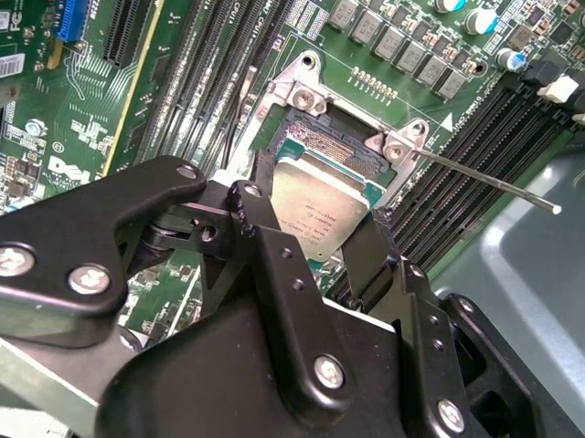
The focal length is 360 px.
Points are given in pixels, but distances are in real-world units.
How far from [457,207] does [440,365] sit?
11.4 cm

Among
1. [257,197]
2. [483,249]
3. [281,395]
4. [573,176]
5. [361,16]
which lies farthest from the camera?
[483,249]

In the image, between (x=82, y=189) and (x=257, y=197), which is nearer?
(x=82, y=189)

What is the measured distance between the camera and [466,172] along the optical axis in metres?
0.126

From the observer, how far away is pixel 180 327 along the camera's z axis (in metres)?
0.224

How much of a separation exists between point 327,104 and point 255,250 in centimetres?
9.0

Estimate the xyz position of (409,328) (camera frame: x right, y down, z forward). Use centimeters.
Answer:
(3.0, 2.8, 9.0)

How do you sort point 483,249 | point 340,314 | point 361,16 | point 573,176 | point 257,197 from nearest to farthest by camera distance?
point 340,314 < point 257,197 < point 361,16 < point 573,176 < point 483,249

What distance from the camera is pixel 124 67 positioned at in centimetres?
14.8

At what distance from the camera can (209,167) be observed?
0.168m

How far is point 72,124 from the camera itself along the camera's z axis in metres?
0.160

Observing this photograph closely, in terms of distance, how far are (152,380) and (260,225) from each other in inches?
1.83

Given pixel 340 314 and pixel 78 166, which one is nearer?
pixel 340 314

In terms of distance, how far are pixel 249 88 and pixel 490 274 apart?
5.54 inches

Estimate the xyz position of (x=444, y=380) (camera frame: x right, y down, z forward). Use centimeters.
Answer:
(3.2, 3.5, 7.6)

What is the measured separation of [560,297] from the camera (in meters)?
0.140

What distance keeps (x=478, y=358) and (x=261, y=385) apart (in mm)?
71

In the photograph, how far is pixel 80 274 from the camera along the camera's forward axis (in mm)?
61

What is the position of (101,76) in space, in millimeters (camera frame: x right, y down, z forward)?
(-79, -59, 149)

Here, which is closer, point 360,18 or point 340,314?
point 340,314

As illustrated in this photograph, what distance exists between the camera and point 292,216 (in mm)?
149

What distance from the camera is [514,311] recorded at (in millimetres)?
152

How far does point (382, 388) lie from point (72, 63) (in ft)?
0.537
